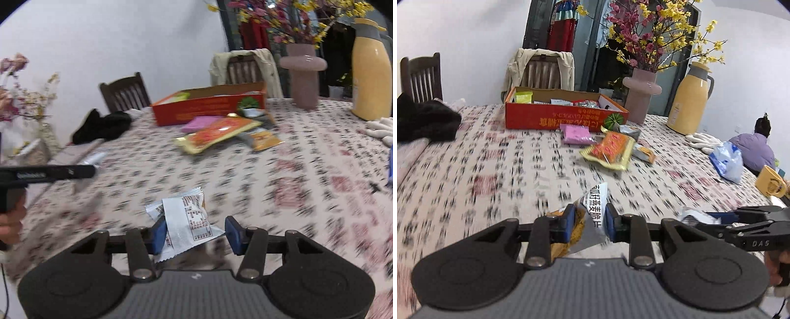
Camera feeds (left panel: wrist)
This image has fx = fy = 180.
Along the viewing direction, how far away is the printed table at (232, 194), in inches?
Somewhere near 9.0 inches.

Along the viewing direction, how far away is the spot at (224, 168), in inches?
Somewhere near 11.0 inches.

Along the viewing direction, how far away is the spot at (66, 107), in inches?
Somewhere near 27.9 inches.

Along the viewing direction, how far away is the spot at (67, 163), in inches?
Somewhere near 17.8 inches.

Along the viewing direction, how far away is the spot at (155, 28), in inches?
Somewhere near 51.5 inches.

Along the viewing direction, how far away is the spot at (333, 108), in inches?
Somewhere near 16.9 inches.

